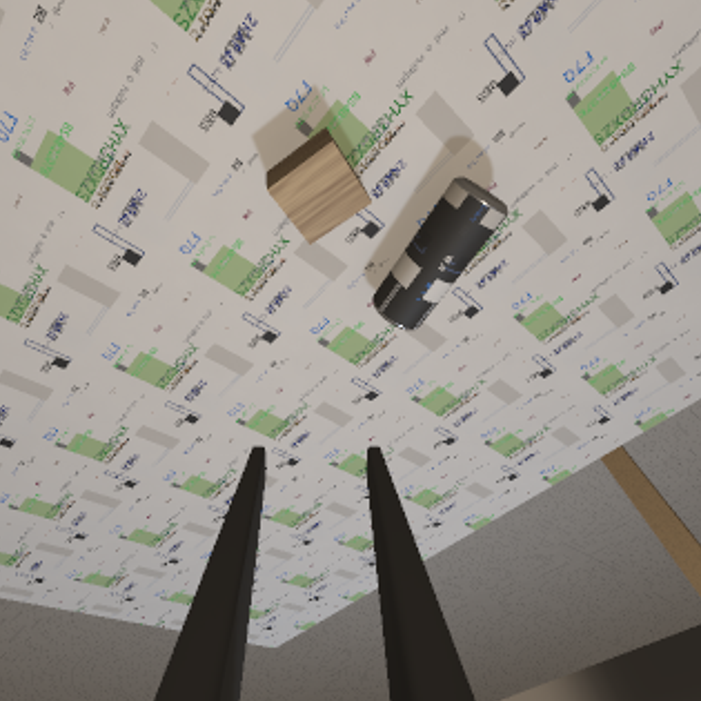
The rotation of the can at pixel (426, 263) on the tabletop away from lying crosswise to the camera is 59 deg.
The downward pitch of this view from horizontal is 49 deg.
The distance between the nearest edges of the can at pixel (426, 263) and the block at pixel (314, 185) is 0.058 m.
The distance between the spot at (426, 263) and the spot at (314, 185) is 0.115 m.
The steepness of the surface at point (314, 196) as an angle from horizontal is 0 deg.
